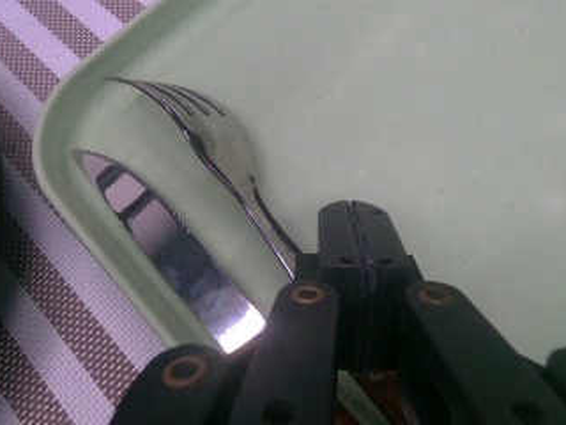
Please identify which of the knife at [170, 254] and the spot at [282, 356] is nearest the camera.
The spot at [282, 356]
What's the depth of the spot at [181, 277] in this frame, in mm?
120 mm
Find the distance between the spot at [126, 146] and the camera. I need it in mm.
139 mm
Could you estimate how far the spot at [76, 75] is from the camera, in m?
0.14 m
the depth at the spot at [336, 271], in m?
0.08 m
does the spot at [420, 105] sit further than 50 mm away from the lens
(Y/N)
Y
